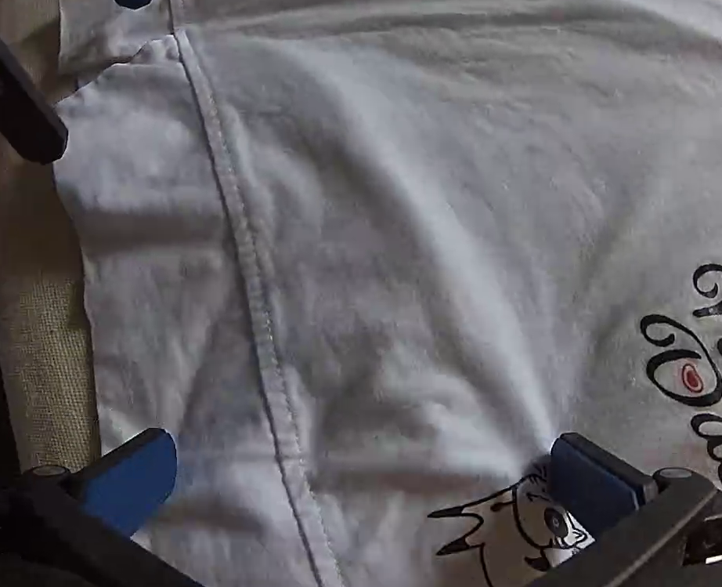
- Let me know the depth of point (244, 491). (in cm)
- About 14.9 cm from the camera.
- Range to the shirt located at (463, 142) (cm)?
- Looks like 18.8 cm.
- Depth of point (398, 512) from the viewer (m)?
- Approximately 0.145 m.
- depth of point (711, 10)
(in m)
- I'd say 0.214 m.
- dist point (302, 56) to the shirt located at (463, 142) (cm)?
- It comes to 7.1 cm.
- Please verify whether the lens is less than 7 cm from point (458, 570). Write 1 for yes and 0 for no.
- 0
